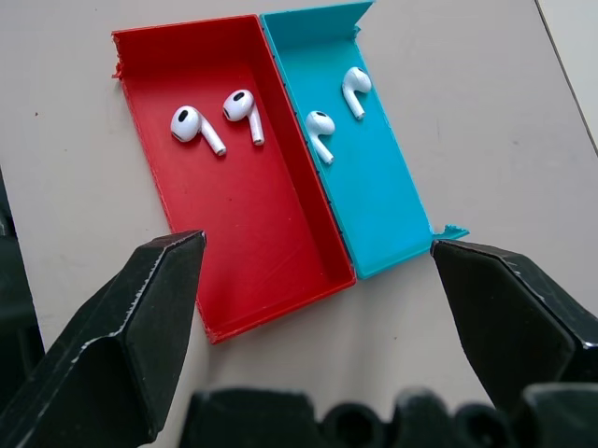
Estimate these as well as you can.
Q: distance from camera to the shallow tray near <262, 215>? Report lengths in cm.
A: about 20 cm
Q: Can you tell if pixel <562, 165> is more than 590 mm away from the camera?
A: nope
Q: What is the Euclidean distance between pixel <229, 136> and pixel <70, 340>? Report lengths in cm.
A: about 16 cm
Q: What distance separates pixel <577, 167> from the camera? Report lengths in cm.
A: about 28 cm
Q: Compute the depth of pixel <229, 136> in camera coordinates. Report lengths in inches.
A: about 8 in
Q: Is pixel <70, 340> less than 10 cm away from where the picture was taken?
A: yep
